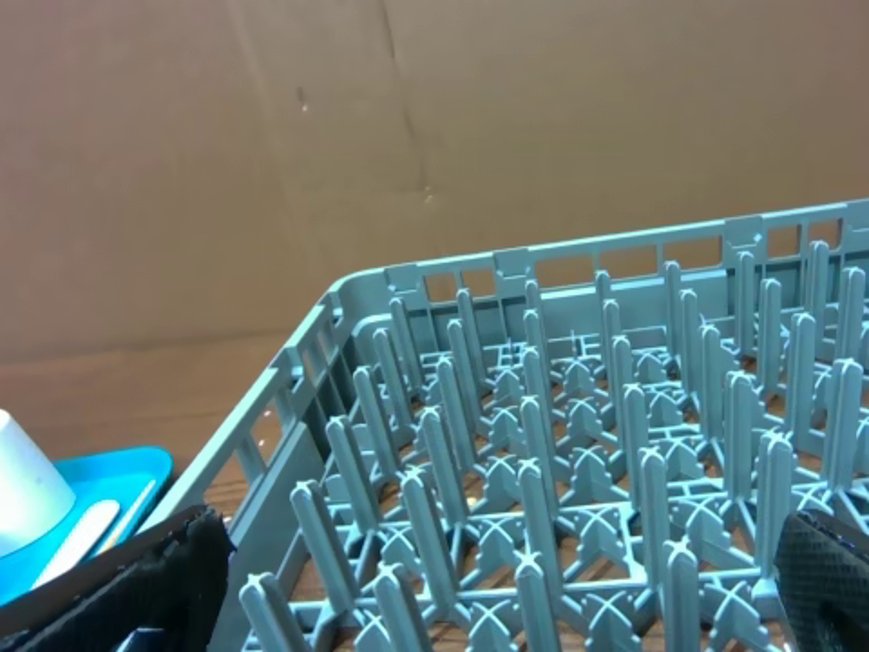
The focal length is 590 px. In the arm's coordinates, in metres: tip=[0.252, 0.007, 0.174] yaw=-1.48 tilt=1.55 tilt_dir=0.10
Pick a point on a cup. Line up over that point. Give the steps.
Cup: at (2, 497)
Spot straight below the gripper: below the image
Offset right in the image ≈ -0.357 m
Offset up in the image ≈ 0.221 m
Image right, in the arm's axes = (cos(yaw), sin(yaw)) = (cos(-1.48), sin(-1.48)) = (0.091, -0.996)
Image up, in the arm's axes = (-sin(yaw), cos(yaw)) = (0.996, 0.091)
Move = offset right × image right + offset up × image up = -0.357 × (0.091, -0.996) + 0.221 × (0.996, 0.091) = (0.188, 0.376) m
Target = tip + move = (0.252, 0.007) + (0.188, 0.376) = (0.440, 0.383) m
Distance to move = √(0.188² + 0.376²) = 0.420 m
Lined up already (within 0.02 m)? 0.420 ≥ 0.02, so no
